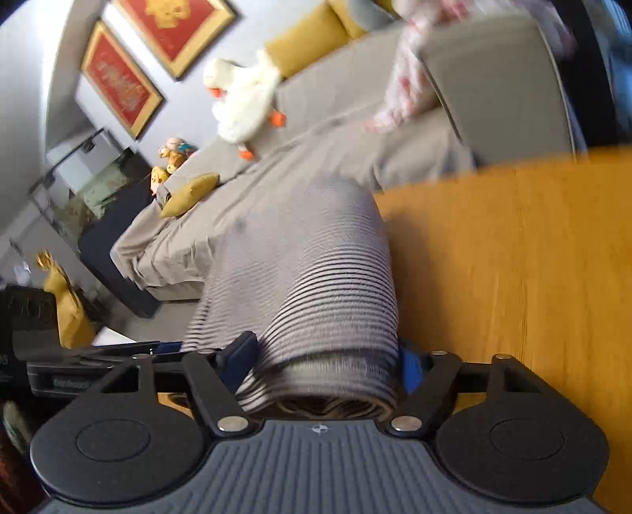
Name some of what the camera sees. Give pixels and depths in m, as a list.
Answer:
- white plush duck (245,103): 1.226 m

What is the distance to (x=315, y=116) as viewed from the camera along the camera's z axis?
1157 mm

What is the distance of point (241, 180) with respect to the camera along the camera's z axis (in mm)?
1317

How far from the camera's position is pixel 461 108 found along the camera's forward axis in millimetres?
422

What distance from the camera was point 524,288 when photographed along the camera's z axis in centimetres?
14.6

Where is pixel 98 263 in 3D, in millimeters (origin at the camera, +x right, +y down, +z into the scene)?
(-1716, -29, 1827)

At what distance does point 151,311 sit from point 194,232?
130.4cm

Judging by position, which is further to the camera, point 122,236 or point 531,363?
point 122,236

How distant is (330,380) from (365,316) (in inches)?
1.16

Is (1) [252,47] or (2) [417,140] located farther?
(1) [252,47]

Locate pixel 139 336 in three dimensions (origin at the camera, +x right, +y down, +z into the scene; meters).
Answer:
(-1.446, 0.559, 2.020)

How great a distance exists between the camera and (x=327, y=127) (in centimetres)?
109.7

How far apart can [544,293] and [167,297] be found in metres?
2.18

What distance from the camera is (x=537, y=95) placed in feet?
1.07

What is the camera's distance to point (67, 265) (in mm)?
2534

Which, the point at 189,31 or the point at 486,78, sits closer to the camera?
the point at 486,78

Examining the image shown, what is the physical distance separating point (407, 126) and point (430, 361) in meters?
0.66

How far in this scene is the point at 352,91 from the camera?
39.98 inches
